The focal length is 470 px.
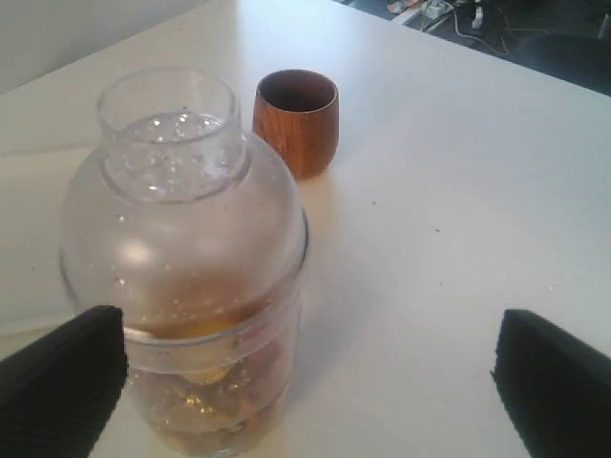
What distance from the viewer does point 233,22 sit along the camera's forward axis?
64.6 centimetres

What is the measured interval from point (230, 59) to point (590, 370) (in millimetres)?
550

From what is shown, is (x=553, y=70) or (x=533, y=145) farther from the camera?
(x=553, y=70)

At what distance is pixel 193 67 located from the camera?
0.558 metres

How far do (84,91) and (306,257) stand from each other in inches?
13.02

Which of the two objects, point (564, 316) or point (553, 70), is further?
point (553, 70)

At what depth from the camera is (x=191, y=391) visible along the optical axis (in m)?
0.233

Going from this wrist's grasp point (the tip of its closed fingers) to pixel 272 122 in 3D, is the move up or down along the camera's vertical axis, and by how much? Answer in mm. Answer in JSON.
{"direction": "up", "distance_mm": 100}

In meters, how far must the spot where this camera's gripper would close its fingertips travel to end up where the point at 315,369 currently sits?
0.197

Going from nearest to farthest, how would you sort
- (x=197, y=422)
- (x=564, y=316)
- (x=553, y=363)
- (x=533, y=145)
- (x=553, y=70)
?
(x=553, y=363) < (x=197, y=422) < (x=564, y=316) < (x=533, y=145) < (x=553, y=70)

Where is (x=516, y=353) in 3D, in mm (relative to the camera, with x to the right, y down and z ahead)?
(49, 34, 109)

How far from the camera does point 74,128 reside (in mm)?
464

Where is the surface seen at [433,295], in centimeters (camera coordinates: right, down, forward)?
(9.5, 6.4, 34.4)

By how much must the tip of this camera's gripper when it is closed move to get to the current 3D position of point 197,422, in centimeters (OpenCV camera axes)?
(-5.6, 7.8, 12.2)

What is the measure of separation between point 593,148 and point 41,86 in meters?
0.576

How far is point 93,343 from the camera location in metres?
0.102

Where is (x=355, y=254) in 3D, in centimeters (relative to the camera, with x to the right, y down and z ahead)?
(4.0, 3.7, 36.9)

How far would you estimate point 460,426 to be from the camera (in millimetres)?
281

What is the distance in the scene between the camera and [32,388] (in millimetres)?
82

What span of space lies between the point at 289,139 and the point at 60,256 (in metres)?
0.193

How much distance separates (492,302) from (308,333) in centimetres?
13.5

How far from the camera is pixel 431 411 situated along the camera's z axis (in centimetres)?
28.7

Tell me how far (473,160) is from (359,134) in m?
0.113

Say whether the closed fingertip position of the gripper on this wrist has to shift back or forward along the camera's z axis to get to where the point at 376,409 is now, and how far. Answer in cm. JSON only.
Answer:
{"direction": "forward", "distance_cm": 16.7}

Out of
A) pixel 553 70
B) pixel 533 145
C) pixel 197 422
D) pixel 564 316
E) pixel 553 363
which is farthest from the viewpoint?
pixel 553 70

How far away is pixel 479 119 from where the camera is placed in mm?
499
